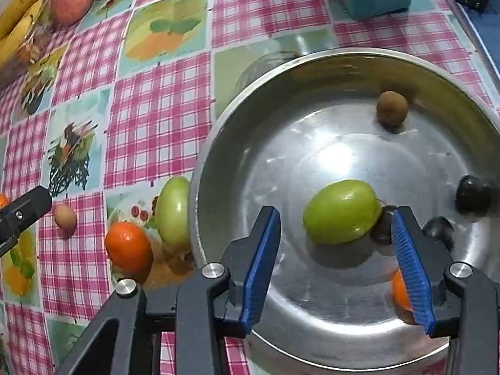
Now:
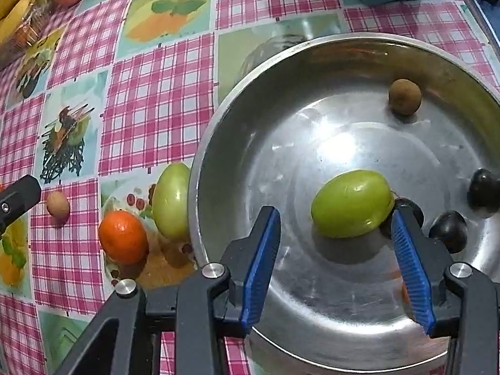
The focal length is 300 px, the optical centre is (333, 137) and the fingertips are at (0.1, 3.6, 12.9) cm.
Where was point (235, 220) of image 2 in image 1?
[233, 229]
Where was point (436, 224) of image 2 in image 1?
[423, 229]
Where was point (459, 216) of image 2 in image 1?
[446, 221]
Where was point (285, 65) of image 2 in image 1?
[277, 81]
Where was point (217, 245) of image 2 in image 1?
[217, 249]
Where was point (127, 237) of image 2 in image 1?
[132, 246]
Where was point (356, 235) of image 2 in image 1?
[345, 241]
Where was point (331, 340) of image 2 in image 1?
[327, 341]
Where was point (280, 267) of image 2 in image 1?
[276, 272]
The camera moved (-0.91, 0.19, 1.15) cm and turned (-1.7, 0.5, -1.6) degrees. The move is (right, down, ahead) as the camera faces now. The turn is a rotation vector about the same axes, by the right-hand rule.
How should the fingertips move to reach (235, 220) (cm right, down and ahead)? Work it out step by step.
Same point in image 1: (233, 229)
Lens distortion: too large to triangulate
Depth ≈ 18.9 cm
Right of the camera ≈ -6.6 cm
Down from the camera ≈ 5.6 cm
Offset = (right, down, depth) − fingertips = (-6.6, 5.6, 18.9) − (0.1, 3.6, 12.9) = (-6.7, 2.0, 6.0) cm
Would closing now pinch that exact spot? no
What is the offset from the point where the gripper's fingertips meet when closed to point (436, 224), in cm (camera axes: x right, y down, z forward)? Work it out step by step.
Same point in image 1: (423, 229)
Lens distortion: too large to triangulate
Depth ≈ 17.9 cm
Right of the camera ≈ 6.6 cm
Down from the camera ≈ 5.5 cm
Offset = (right, down, depth) − fingertips = (6.6, 5.5, 17.9) − (0.1, 3.6, 12.9) = (6.5, 1.9, 5.0) cm
Would closing now pinch that exact spot? no
